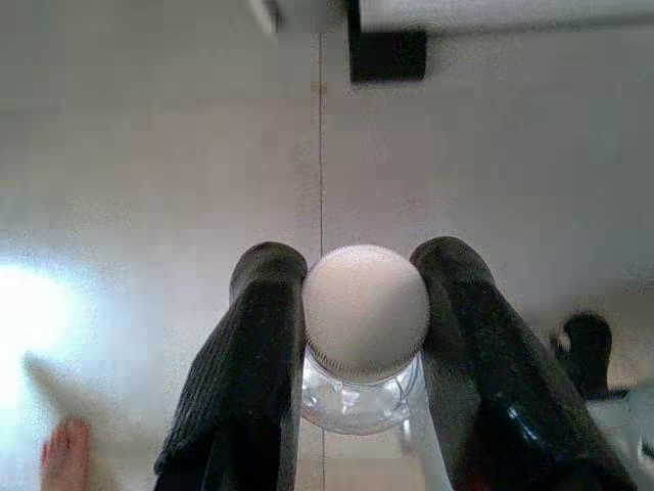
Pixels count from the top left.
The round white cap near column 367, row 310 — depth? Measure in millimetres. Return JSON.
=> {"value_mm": 82}
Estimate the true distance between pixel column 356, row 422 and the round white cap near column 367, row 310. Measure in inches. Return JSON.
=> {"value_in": 1.7}
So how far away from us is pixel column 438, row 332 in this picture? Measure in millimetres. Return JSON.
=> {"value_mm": 80}
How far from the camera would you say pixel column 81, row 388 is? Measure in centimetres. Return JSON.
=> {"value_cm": 69.7}
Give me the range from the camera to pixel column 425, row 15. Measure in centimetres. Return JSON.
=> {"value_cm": 56.4}
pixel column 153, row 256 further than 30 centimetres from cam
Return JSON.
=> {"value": true}
